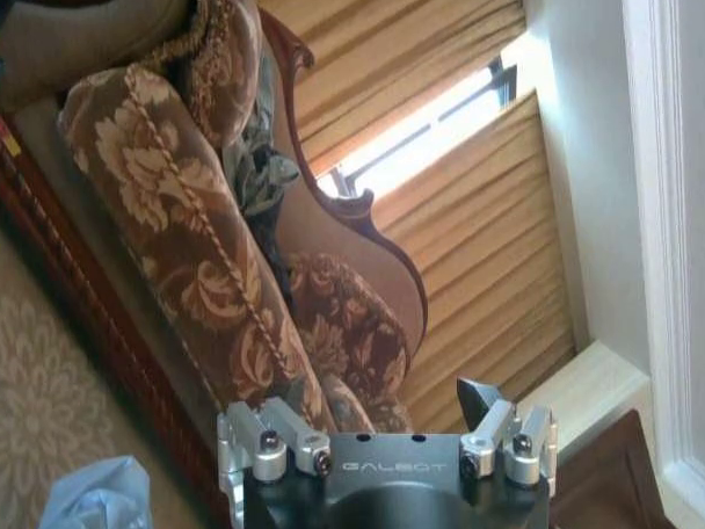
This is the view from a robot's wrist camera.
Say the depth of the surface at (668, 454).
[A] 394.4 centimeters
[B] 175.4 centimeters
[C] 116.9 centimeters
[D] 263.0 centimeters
[D]
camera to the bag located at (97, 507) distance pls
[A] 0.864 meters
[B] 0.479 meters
[B]
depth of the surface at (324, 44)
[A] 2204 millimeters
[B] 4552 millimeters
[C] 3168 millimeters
[A]
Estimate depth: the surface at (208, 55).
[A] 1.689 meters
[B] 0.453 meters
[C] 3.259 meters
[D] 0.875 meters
[D]
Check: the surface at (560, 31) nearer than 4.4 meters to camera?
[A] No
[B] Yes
[B]
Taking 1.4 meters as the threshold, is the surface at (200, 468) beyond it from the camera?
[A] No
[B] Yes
[A]
